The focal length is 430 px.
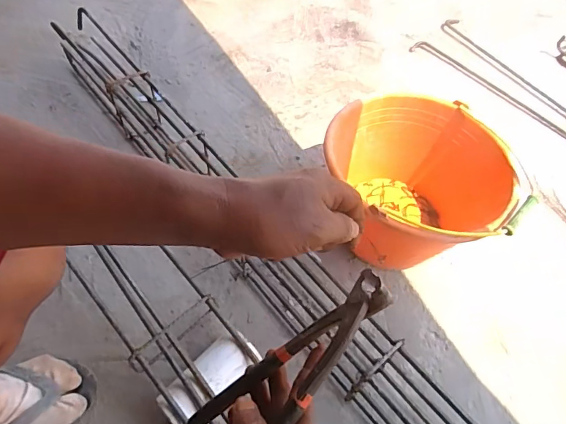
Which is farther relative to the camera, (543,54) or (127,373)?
(543,54)

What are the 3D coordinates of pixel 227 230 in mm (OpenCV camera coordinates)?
(-36, 12, 278)

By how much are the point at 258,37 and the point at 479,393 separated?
1.048 m

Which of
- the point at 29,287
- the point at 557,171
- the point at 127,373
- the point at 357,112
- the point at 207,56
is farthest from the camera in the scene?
the point at 207,56

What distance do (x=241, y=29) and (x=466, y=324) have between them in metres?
1.009

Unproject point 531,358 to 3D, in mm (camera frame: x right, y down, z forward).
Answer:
(447, 264, 778)

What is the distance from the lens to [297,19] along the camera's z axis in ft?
4.257

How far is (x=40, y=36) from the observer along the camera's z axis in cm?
120.9

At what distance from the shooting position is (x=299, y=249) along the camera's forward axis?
290mm

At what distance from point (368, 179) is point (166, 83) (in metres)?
0.562

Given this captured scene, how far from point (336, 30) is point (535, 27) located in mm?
646

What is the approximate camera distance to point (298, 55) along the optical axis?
47.31 inches

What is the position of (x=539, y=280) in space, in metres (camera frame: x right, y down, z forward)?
(0.509, 0.136, 0.857)

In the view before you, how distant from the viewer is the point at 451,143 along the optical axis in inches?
32.38

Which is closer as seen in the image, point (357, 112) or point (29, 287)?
point (29, 287)

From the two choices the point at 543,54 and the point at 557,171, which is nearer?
the point at 557,171

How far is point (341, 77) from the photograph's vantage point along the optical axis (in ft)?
3.815

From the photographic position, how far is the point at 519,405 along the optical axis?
0.739 meters

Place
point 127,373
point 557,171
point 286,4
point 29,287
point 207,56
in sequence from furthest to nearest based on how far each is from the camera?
point 286,4, point 207,56, point 557,171, point 127,373, point 29,287

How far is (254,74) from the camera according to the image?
1.149m

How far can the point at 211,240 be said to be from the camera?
287 mm

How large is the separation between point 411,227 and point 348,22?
0.882m

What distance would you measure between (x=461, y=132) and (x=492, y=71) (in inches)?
22.42
